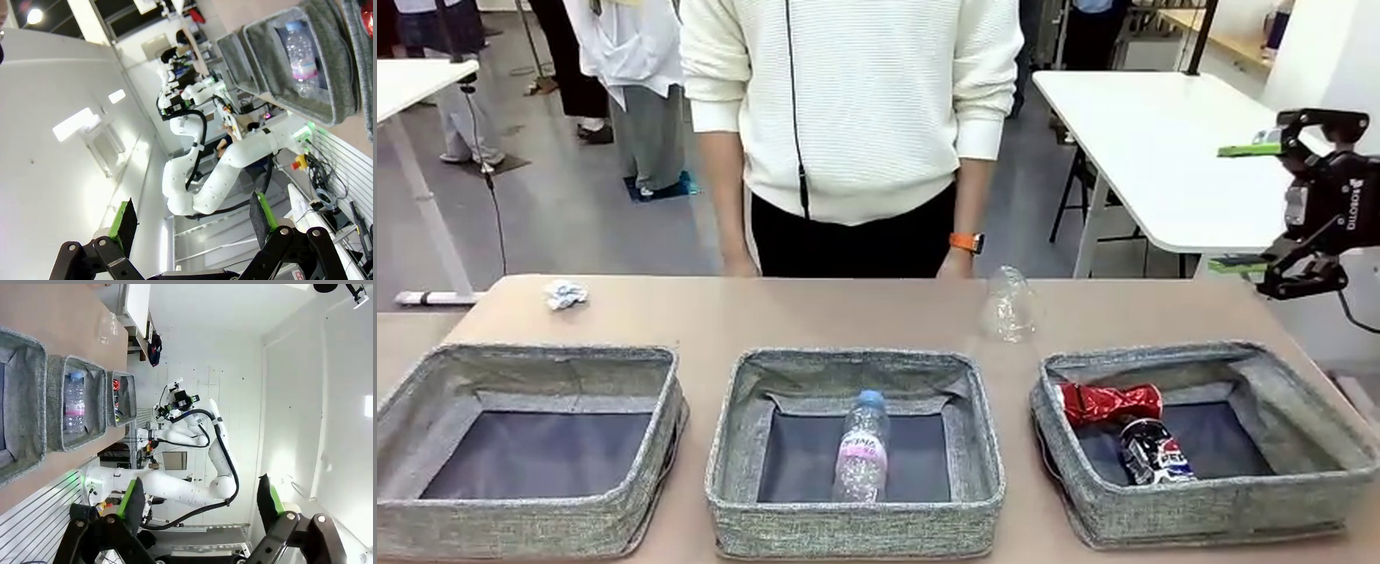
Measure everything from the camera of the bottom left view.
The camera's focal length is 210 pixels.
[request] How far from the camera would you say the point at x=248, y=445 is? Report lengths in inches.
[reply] 146.0 in
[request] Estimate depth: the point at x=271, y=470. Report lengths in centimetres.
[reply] 317.2 cm
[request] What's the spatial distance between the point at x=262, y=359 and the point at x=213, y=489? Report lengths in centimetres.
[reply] 326.6 cm
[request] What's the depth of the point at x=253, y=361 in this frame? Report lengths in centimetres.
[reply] 354.6 cm
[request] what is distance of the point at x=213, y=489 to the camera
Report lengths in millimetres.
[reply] 921 mm
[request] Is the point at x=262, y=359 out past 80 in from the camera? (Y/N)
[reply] Y
